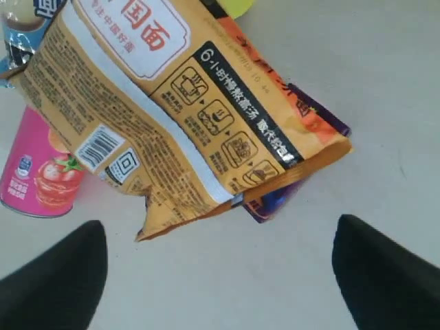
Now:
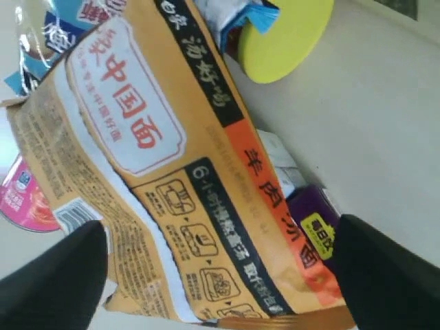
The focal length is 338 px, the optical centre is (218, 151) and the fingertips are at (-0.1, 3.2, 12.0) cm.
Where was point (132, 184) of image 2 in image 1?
[149, 90]
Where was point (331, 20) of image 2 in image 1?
out of view
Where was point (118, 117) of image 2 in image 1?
[128, 30]
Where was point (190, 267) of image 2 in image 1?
[212, 148]
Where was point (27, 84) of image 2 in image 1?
[17, 62]
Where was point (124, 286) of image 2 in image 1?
[160, 184]
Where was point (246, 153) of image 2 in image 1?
[238, 38]
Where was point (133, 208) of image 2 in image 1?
[152, 116]
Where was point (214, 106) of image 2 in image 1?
[205, 5]
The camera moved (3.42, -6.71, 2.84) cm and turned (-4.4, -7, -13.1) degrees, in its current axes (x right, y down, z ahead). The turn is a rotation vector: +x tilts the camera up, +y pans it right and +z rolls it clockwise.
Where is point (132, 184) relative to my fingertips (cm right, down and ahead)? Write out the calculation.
In image 1: (149, 90)
Lens distortion: small
With the camera's turn undone = (149, 90) rotated by (4.4, 7, 13.1) degrees = (209, 55)
Shift in y = 55 - 184 = -129 px
Pixels from centre = 55 - 151 = -96 px
Depth = (focal length * move down - pixels from centre * move ahead) / shift = (338 * (-6.71) - (-96) * 2.84) / (-129) = (-2267.98 - (-272.64)) / (-129) = -1995.34 / (-129) = 15.5 cm
Right of the camera = (x - centre x) * depth / focal length = (132 - 218) * 15.5 / 338 = -3.9 cm
Down from the camera = (y - centre y) * depth / focal length = (184 - 151) * 15.5 / 338 = 1.5 cm
From the fingertips = (right, down, depth) - fingertips = (-3.9, 1.5, 15.5) - (-0.1, 3.2, 12.0) = (-3.8, -1.7, 3.5) cm
Between the fingers? no
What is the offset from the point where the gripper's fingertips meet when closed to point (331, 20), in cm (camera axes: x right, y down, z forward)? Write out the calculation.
In image 1: out of view, so can't triangulate
Estimated depth ~ 22.5 cm
Right of the camera ~ 7.4 cm
Down from the camera ~ -8.6 cm
From the fingertips = (right, down, depth) - fingertips = (7.4, -8.6, 22.5) - (-0.1, 3.2, 12.0) = (7.5, -11.8, 10.5) cm
Between the fingers? no
